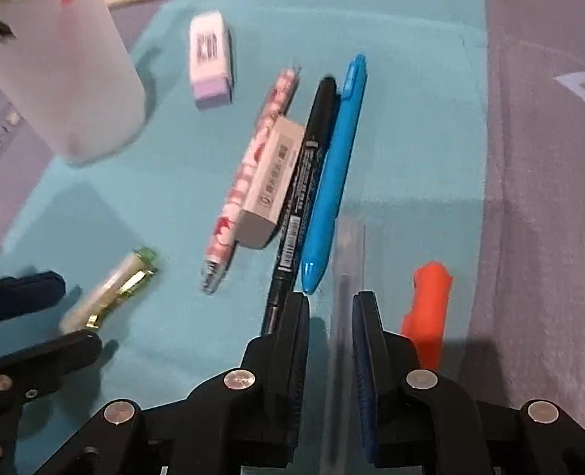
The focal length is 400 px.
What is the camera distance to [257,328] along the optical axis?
16.1 centimetres

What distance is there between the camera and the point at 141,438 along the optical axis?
0.228ft

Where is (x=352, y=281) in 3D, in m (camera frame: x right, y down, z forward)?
(0.025, 0.018, 0.163)

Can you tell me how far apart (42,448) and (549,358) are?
0.764 ft

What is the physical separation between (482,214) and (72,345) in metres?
0.19

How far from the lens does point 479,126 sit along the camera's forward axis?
0.619 ft

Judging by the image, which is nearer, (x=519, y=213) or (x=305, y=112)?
(x=519, y=213)

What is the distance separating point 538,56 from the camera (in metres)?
0.21

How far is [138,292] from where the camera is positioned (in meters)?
0.17

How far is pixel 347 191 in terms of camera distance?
0.18m

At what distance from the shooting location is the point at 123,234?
0.619 ft

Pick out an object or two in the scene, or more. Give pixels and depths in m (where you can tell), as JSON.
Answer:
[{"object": "blue pen", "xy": [337, 161], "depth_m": 0.182}, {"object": "clear pen", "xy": [337, 379]}]

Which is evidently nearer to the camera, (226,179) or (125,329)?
(125,329)

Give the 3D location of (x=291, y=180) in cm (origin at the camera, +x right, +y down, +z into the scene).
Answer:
(0.0, -2.6, 18.1)

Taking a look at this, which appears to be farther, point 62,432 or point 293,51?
point 293,51

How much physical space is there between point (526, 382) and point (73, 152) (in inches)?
10.09

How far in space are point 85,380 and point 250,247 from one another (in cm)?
10.2

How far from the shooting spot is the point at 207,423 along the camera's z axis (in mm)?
70
